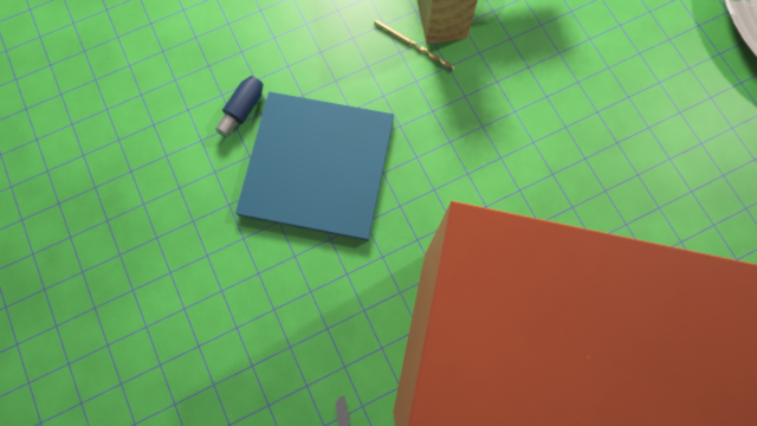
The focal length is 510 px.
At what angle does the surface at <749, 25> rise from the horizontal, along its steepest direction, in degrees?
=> About 20 deg.
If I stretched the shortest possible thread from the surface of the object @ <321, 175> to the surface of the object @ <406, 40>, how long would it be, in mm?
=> About 52 mm.
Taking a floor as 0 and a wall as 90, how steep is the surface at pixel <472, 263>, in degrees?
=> About 0 deg.
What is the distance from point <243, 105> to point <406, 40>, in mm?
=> About 121 mm.
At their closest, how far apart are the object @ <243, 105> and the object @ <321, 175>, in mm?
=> About 4 mm.
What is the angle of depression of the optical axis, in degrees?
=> About 76 deg.
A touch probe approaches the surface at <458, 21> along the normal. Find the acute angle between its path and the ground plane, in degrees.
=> About 0 deg.
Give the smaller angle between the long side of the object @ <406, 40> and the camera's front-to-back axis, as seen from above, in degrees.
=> About 54 deg.
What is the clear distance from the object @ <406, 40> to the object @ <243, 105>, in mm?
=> About 89 mm.
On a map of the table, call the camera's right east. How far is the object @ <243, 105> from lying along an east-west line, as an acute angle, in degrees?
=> About 61 deg.
